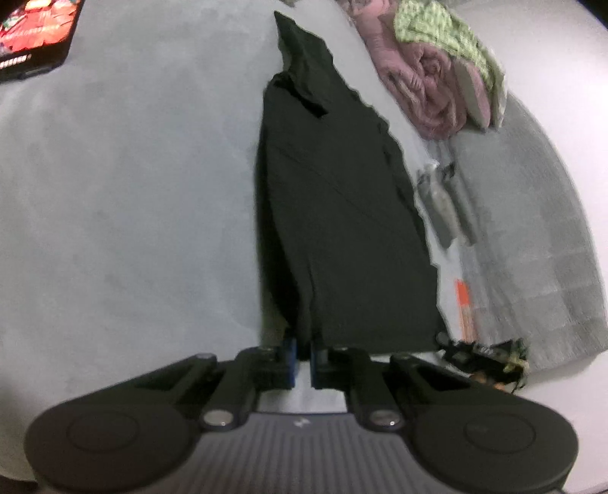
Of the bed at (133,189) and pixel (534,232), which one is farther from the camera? pixel (534,232)
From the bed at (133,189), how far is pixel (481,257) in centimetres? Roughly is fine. 110 centimetres
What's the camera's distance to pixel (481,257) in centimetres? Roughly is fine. 92 centimetres
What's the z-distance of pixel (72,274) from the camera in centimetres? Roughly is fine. 8 centimetres
